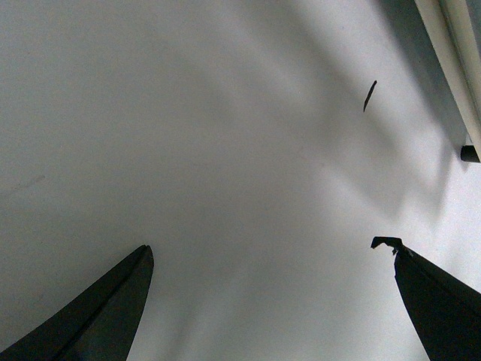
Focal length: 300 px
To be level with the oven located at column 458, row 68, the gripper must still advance 10.2 cm.
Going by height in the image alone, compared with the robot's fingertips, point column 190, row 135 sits higher.
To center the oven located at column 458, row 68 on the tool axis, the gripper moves 11.6 cm to the right and 4.2 cm up.
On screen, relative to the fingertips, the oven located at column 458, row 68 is higher.
